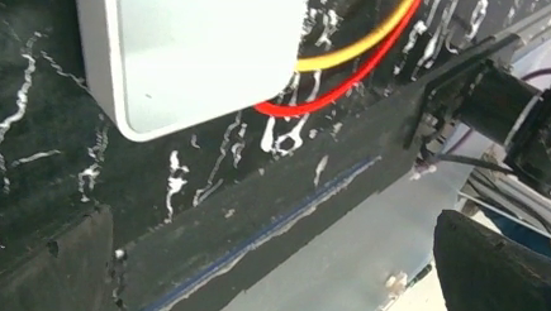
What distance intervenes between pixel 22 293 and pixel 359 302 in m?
0.69

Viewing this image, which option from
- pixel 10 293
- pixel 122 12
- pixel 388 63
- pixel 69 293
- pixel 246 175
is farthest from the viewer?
pixel 388 63

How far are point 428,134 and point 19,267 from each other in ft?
1.46

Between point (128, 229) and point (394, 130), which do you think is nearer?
point (128, 229)

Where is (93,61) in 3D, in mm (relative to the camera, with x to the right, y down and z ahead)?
(-54, -28, 163)

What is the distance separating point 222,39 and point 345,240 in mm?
377

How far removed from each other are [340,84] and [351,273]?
0.34 m

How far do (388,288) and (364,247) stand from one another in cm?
27.4

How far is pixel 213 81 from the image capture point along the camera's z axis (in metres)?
0.18

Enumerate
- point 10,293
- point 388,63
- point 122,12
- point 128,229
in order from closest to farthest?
1. point 10,293
2. point 122,12
3. point 128,229
4. point 388,63

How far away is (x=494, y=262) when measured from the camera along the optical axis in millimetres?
109

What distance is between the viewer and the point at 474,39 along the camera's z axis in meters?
0.48

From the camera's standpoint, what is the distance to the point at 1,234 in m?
0.19

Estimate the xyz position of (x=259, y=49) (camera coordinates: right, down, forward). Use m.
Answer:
(-0.005, -0.035, 0.184)

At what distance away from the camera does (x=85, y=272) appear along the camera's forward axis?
0.428ft

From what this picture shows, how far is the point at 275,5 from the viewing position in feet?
0.58

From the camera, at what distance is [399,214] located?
62.7 centimetres

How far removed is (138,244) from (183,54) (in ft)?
0.42

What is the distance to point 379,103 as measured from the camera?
0.39 meters

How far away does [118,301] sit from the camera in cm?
27.7

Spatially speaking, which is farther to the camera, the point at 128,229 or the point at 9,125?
the point at 128,229

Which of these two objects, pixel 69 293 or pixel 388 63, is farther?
pixel 388 63

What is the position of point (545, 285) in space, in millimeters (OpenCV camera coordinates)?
(45, 22, 90)
